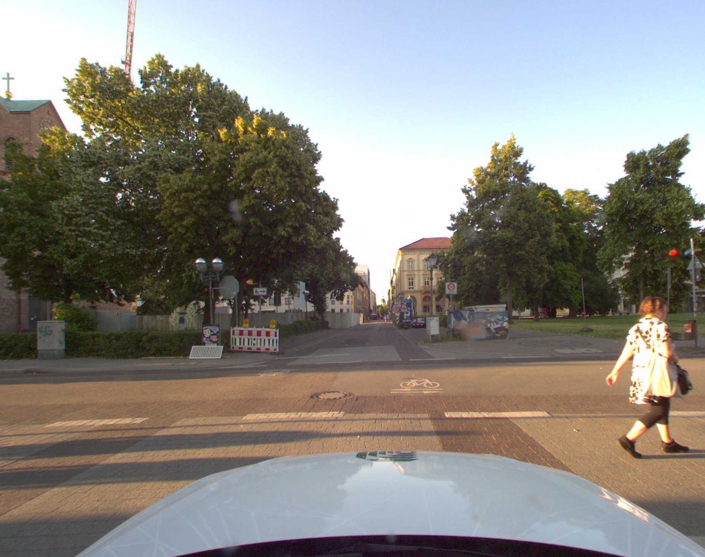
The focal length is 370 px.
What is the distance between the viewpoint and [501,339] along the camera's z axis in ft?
55.1

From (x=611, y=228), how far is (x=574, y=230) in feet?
65.2

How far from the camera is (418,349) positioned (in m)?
14.7

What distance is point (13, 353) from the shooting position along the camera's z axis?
1498 cm

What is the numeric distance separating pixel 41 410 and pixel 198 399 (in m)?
2.56

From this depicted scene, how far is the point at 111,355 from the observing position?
48.4ft

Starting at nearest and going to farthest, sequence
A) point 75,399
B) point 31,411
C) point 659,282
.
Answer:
point 31,411 → point 75,399 → point 659,282

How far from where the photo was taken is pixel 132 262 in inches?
703

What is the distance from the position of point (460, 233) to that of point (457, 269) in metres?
24.2

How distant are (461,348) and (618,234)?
11205 mm

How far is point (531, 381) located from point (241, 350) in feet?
43.5

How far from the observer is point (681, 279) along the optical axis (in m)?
17.5

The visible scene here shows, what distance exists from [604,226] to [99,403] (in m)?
21.9

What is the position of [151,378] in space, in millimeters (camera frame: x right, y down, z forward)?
(-4972, 2495, 9509)

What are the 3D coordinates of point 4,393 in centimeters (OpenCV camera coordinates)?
(-741, 246, 839)

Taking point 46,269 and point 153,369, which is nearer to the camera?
point 153,369

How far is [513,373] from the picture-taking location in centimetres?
781

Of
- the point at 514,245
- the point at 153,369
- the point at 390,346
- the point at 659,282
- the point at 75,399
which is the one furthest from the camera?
the point at 514,245

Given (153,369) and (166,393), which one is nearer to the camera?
(166,393)

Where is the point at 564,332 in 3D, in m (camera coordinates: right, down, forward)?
(11.58, 2.90, 19.04)

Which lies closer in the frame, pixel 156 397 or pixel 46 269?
pixel 156 397

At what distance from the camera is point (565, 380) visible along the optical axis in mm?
6972

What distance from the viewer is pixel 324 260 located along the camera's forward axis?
1942cm
